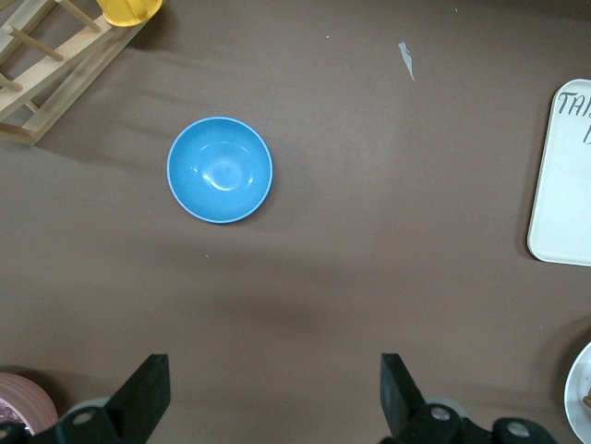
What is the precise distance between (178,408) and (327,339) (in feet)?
0.828

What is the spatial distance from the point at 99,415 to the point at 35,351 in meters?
0.554

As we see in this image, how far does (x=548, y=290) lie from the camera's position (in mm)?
544

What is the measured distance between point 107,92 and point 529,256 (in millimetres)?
657

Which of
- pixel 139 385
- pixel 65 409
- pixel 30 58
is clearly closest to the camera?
pixel 139 385

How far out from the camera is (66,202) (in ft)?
1.657

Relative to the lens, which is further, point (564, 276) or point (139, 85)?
point (564, 276)

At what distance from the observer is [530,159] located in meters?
0.521

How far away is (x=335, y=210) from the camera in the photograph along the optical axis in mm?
520

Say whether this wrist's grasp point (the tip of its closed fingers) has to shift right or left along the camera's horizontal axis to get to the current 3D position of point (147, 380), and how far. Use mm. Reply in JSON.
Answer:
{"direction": "left", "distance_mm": 45}

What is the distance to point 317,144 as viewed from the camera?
508 mm

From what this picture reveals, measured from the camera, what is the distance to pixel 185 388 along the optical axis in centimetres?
54.2

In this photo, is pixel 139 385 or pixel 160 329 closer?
pixel 139 385

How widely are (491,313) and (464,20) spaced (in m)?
0.429

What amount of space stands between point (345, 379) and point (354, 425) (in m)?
0.079

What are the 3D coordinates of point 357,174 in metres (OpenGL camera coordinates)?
(0.085, 0.074, -0.515)

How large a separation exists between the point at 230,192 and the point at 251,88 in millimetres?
148

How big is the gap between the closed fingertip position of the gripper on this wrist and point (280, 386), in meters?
0.424

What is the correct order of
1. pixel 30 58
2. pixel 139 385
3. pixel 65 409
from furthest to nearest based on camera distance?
pixel 65 409 > pixel 30 58 > pixel 139 385

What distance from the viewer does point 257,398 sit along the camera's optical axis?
0.548m

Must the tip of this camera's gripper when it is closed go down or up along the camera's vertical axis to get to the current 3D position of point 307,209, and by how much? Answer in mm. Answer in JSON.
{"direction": "up", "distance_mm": 86}

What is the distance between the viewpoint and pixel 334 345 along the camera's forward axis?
54.2 cm

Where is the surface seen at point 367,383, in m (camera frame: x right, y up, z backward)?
(0.106, -0.243, -0.551)

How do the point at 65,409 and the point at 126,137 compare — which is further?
the point at 65,409

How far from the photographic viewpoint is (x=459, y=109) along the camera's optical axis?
0.510 metres

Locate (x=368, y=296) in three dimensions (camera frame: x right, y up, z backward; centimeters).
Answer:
(10.5, -10.5, -53.6)

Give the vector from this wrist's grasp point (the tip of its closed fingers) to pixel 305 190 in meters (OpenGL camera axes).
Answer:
(0.020, 0.114, -0.351)
